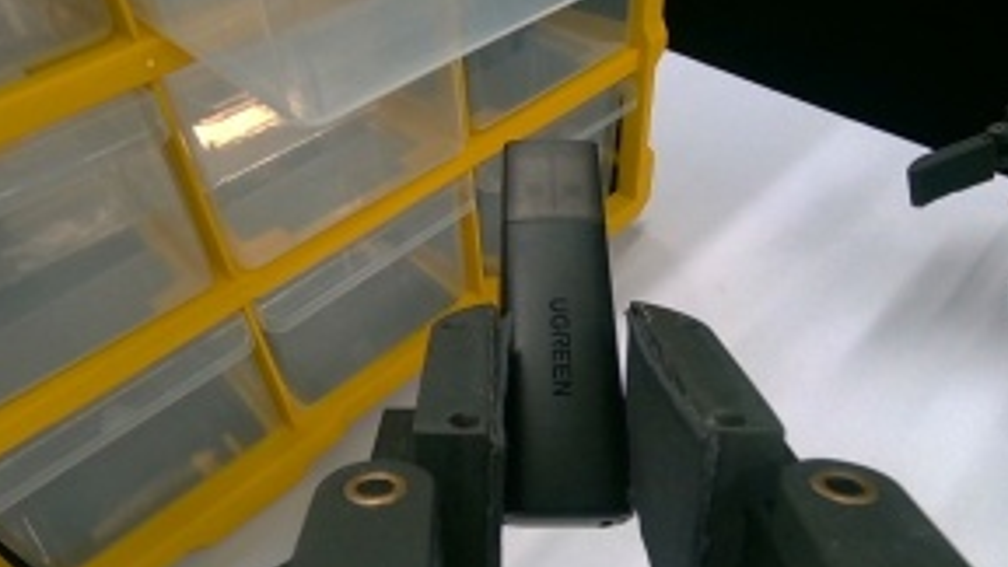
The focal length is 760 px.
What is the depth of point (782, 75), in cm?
138.9
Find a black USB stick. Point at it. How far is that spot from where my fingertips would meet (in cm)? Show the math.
Where the fingertips would meet: at (549, 375), depth ~ 11.4 cm
Black USB stick: at (561, 393), depth ~ 9.3 cm
Forward = object depth - fingertip depth = 9.3 - 11.4 = -2.1 cm
Right of the fingertips ~ 0.0 cm
Down from the fingertips ~ 0.1 cm
Distance = sqrt(forward**2 + right**2 + down**2) = sqrt((-2.1)**2 + 0.0**2 + 0.1**2) = 2.1 cm
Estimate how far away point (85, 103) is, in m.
0.22
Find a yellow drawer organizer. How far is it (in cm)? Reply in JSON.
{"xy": [131, 124], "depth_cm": 22.7}
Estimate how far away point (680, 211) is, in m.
0.49
